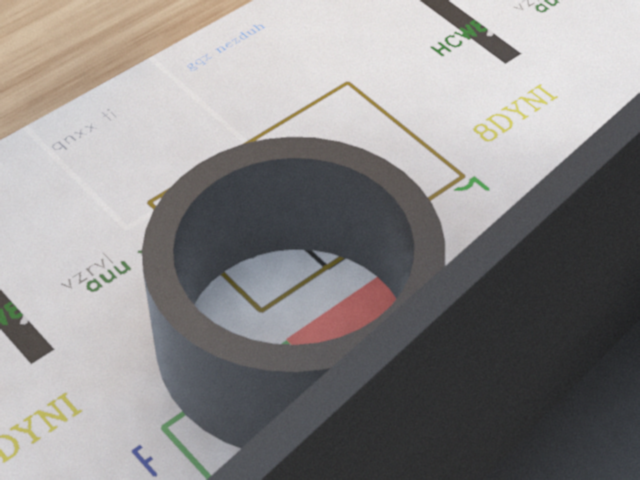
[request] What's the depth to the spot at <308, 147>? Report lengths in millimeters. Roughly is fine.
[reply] 486
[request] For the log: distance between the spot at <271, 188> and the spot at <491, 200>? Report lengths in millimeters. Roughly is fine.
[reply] 89
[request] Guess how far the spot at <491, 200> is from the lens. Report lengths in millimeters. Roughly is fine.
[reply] 535
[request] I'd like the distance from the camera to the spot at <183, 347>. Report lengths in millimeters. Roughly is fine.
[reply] 442
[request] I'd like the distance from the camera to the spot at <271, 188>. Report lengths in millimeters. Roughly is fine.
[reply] 493
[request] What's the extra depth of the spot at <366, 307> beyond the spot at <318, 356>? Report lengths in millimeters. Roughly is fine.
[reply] 72
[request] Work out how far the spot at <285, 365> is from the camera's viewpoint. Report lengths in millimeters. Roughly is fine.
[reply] 430
